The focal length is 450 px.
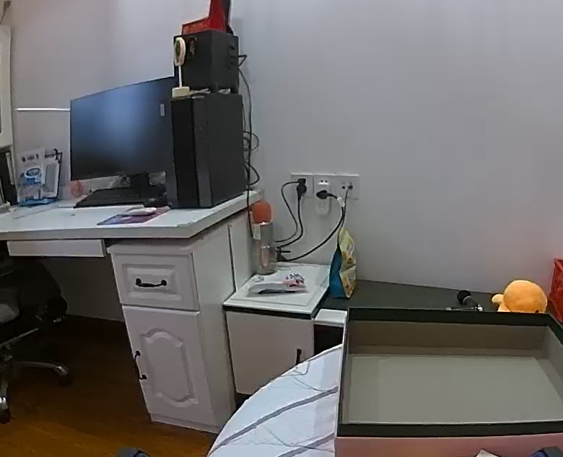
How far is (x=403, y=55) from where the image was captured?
143.4 cm

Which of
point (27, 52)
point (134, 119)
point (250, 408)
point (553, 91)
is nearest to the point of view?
point (250, 408)

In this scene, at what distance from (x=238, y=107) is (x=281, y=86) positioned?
185mm

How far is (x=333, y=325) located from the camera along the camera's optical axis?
1336mm

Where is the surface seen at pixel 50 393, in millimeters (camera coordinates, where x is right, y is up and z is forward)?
(-1032, -653, 1661)

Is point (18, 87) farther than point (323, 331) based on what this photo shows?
Yes

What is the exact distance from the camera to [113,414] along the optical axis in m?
1.523

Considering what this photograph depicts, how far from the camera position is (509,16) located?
1276mm

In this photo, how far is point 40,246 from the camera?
1427 millimetres

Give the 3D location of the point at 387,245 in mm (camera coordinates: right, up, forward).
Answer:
(387, -56, 1596)

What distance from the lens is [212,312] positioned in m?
1.361

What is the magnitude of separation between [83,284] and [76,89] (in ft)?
3.246

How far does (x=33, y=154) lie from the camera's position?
206.5 cm

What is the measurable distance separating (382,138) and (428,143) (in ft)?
0.531

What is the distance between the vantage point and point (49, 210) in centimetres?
178.1

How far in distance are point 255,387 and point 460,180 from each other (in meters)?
1.023

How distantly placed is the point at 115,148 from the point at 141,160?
0.473ft

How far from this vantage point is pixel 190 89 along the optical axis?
1388 millimetres

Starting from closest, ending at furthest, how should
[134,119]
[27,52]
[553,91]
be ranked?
[553,91], [134,119], [27,52]

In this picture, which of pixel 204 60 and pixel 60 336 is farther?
pixel 60 336

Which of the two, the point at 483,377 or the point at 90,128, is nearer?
the point at 483,377

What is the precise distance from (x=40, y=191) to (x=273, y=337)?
4.860 ft

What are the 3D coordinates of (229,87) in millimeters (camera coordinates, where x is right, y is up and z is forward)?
(-187, 498, 1507)
